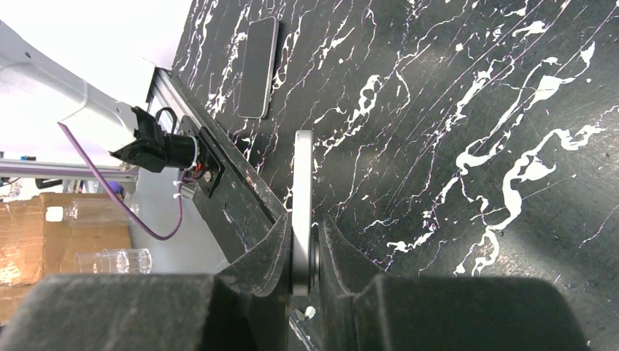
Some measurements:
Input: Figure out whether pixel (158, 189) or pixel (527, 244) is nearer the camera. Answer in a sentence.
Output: I'd say pixel (527, 244).
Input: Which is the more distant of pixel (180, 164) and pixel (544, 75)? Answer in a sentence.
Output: It would be pixel (180, 164).
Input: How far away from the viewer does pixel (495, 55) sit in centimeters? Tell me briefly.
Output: Somewhere near 25.8 cm.
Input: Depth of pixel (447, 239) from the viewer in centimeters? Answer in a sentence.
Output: It's 27.6 cm away.
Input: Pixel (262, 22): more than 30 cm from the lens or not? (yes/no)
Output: Yes
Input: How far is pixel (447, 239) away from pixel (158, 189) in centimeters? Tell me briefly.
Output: ~66.5 cm
